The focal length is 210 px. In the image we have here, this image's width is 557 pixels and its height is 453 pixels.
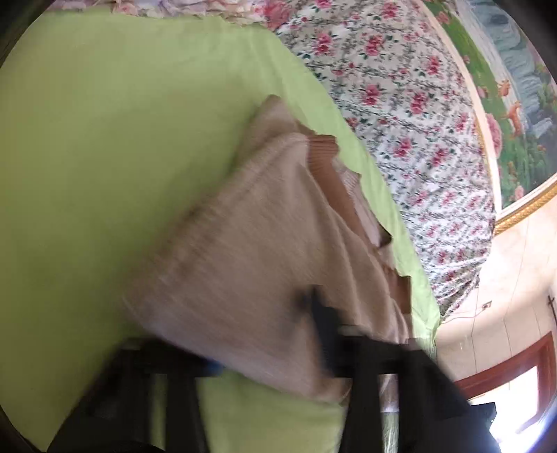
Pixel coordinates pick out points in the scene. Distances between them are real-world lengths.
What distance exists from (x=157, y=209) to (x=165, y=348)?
6.9 centimetres

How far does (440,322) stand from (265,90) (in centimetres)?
108.7

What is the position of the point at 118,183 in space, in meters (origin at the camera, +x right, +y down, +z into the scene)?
(-0.079, -0.025, 0.085)

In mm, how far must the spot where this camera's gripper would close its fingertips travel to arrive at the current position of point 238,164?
96

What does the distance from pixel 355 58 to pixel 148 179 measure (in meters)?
0.444

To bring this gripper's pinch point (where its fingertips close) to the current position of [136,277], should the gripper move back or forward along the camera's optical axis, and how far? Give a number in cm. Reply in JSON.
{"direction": "back", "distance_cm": 5.0}

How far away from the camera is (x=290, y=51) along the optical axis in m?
0.320

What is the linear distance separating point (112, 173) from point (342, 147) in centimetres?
35.8

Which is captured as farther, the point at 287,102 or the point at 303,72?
the point at 303,72

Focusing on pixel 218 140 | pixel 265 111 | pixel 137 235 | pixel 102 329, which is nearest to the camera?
pixel 102 329

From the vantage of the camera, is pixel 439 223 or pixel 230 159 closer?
pixel 230 159

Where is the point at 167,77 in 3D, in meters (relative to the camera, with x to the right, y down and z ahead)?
(-0.091, -0.132, 0.129)

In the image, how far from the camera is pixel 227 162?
155mm

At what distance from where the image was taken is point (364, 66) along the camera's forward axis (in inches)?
12.05

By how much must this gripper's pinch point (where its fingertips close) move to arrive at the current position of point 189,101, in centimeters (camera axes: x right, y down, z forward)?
(-7.0, -14.2, 1.1)

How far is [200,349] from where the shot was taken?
0.251 ft

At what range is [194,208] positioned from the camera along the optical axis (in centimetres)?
11.9

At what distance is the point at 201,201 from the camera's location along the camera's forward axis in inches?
4.92

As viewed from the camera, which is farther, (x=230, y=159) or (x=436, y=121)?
(x=436, y=121)

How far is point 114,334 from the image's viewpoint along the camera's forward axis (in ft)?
0.210

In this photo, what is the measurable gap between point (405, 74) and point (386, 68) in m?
0.042

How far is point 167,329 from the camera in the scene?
72mm

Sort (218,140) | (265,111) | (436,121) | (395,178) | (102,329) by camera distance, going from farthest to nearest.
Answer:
(395,178) > (436,121) > (265,111) > (218,140) > (102,329)

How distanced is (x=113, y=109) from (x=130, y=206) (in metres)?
0.069

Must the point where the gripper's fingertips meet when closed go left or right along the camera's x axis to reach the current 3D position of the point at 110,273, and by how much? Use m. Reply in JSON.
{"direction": "left", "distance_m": 0.070}

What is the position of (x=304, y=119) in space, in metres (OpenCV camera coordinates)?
(0.043, -0.170, 0.286)

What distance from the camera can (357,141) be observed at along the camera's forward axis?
399 mm
